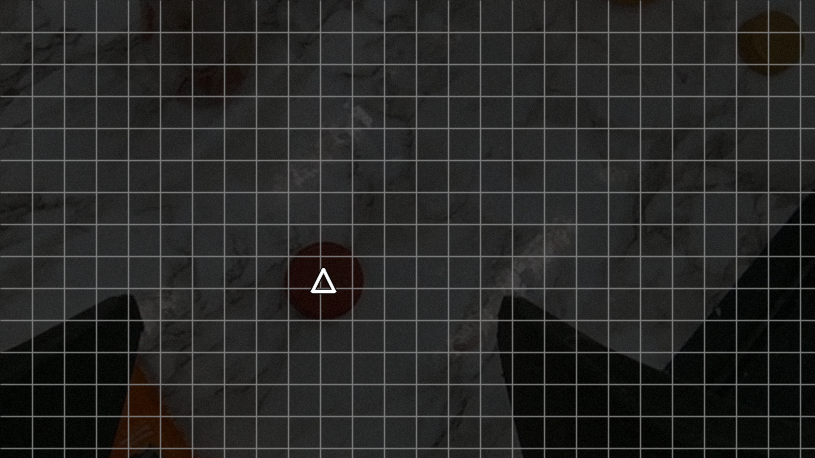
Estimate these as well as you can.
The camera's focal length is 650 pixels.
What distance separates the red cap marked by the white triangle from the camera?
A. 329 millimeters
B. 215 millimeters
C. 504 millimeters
A. 329 millimeters
